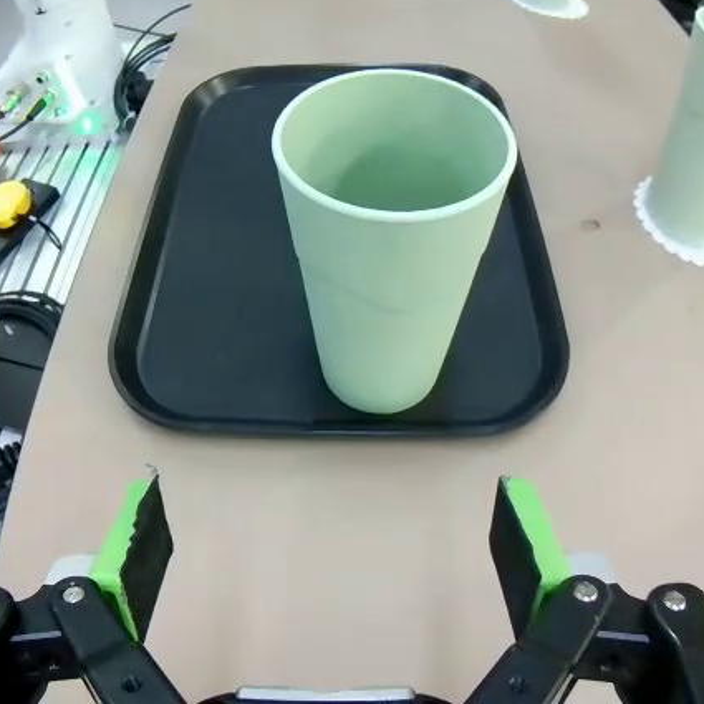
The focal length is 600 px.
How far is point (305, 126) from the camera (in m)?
0.22
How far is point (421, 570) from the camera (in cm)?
26.7
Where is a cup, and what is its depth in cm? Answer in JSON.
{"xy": [396, 161], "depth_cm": 25.2}
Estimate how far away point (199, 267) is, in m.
0.38
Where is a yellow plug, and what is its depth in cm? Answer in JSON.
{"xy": [9, 199], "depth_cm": 60.2}
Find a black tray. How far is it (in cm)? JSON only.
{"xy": [211, 343], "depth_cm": 34.3}
